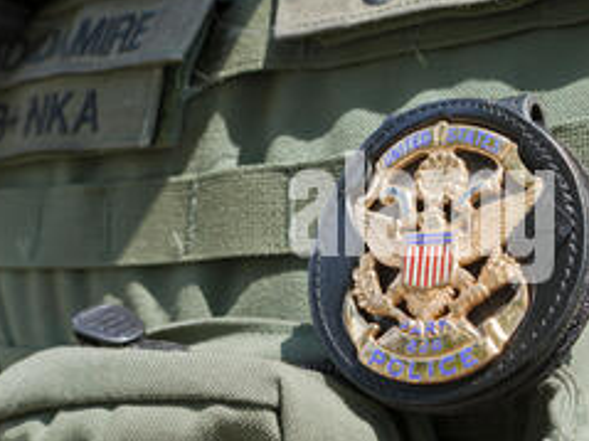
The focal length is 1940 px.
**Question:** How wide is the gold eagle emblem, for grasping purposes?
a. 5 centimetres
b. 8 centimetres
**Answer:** a. 5 centimetres

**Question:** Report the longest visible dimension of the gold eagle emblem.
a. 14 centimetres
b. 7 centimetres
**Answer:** b. 7 centimetres

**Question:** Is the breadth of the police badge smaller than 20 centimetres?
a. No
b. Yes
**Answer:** b. Yes

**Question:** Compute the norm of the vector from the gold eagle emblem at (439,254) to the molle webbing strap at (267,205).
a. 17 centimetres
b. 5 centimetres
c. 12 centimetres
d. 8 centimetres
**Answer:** d. 8 centimetres

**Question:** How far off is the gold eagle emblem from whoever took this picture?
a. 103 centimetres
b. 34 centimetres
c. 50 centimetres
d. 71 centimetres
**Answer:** c. 50 centimetres

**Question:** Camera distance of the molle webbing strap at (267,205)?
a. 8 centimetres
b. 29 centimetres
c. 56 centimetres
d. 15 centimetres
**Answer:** c. 56 centimetres

